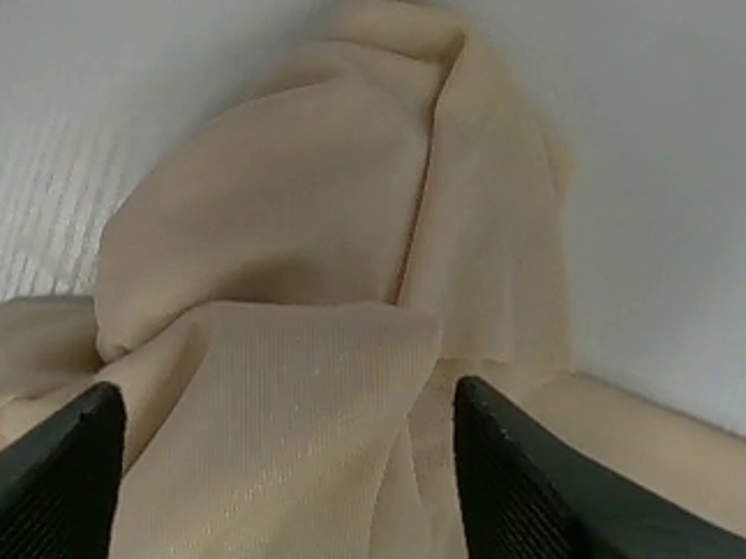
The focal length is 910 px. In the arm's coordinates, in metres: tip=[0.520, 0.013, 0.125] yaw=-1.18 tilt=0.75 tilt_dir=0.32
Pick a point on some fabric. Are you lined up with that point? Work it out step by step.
Fabric: pixel (340, 252)
Spot straight below the gripper: (268, 339)
Error right in the image ≈ 0.019 m
Error up in the image ≈ 0.017 m
Image right, in the arm's axes = (cos(yaw), sin(yaw)) = (cos(-1.18), sin(-1.18)) = (0.381, -0.925)
Image up, in the arm's axes = (-sin(yaw), cos(yaw)) = (0.925, 0.381)
Move = error right × image right + error up × image up = 0.019 × (0.381, -0.925) + 0.017 × (0.925, 0.381) = (0.023, -0.011) m
Goal = tip + move = (0.520, 0.013) + (0.023, -0.011) = (0.543, 0.002) m
Length of the move = √(0.023² + (-0.011)²) = 0.025 m
Lined up (within 0.02 m)? 0.025 ≥ 0.02, so no
